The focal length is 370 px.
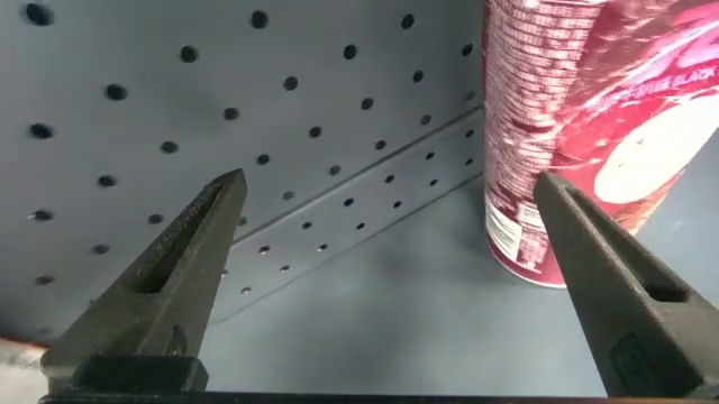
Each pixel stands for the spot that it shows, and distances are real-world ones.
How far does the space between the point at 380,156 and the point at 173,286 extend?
118 mm

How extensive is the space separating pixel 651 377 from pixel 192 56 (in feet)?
0.459

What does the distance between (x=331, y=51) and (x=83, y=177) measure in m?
0.094

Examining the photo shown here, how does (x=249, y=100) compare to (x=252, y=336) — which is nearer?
(x=249, y=100)

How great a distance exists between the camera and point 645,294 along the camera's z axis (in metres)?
0.076

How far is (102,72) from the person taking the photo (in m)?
0.103

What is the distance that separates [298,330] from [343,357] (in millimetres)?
30

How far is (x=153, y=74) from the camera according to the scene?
109mm

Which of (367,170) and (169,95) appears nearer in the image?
(169,95)

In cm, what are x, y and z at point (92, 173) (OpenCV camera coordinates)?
(-8.9, -1.1, 12.1)

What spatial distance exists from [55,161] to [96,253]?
45 millimetres

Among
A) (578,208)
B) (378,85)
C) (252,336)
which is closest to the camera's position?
(578,208)

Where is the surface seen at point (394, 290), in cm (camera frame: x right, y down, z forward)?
(2.0, 4.6, 20.6)

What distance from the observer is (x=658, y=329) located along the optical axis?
0.070 metres

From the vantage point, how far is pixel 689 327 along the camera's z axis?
6.9 cm

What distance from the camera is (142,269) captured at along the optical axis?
0.268 feet

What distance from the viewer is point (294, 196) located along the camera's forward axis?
0.170 metres

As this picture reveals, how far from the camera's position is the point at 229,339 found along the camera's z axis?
0.681ft

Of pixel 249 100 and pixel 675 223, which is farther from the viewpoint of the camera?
pixel 675 223

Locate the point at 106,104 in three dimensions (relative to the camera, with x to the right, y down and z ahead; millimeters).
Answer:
(-76, -31, 109)

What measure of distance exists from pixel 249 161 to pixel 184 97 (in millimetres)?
35

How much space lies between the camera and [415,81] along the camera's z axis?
15.7 cm

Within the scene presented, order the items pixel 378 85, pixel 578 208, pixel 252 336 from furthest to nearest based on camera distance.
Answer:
pixel 252 336, pixel 378 85, pixel 578 208
